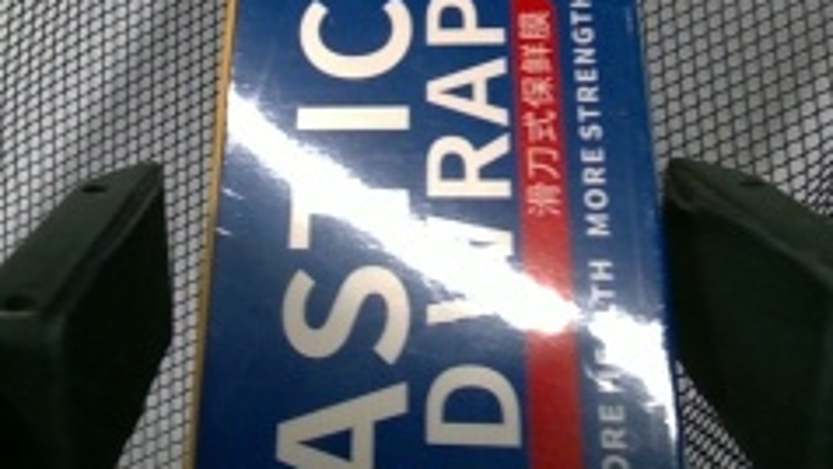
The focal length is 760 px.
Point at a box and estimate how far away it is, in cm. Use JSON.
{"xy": [439, 418], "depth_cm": 6.6}
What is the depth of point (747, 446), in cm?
7.7
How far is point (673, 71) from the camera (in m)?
0.18
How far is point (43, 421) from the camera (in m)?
0.07
